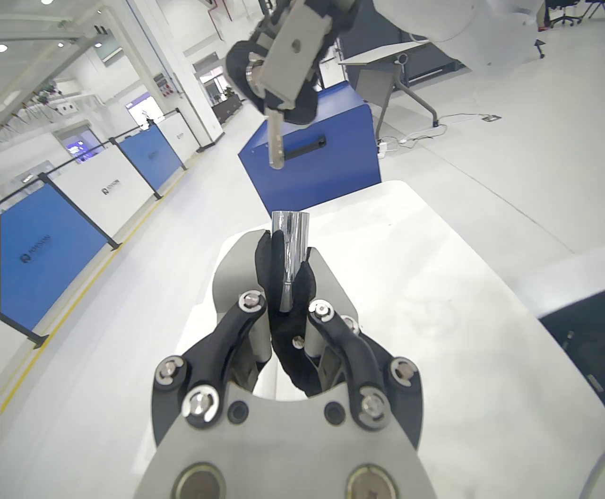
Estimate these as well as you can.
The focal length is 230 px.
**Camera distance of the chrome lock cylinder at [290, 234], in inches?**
Looks like 4.6 in.

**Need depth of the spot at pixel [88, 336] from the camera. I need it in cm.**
About 178.6 cm.

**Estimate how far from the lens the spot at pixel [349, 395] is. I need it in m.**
About 0.062 m from the camera.

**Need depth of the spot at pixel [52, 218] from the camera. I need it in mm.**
About 2403 mm.

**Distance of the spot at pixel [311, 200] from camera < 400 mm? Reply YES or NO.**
NO

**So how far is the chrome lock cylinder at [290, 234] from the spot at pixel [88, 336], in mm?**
Straight line: 2465 mm.

